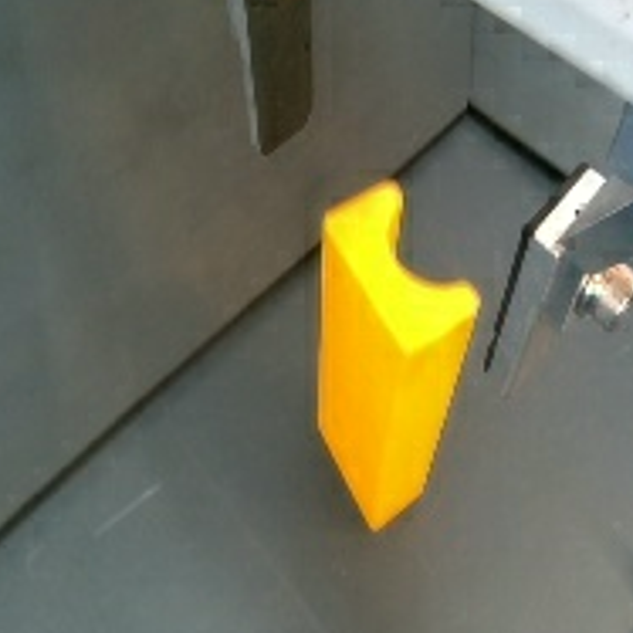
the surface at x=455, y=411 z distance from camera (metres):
0.254
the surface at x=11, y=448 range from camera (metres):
0.220
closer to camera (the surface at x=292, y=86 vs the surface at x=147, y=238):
surface at x=292, y=86
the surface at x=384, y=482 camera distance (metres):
0.199
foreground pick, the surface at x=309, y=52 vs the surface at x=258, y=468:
surface at x=309, y=52
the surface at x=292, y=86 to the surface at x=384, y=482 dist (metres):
0.113
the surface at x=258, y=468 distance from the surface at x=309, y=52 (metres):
0.145
